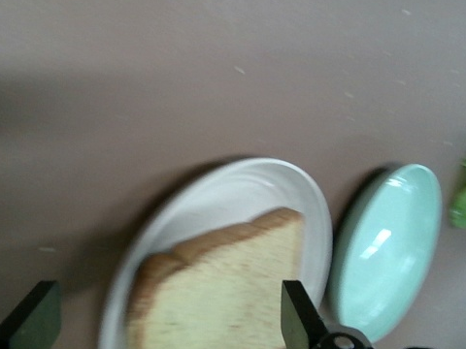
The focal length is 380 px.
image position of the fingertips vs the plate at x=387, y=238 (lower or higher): lower
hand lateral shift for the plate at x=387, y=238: right 236 millimeters
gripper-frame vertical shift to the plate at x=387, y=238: down 70 millimeters
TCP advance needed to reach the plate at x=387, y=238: 270 millimeters
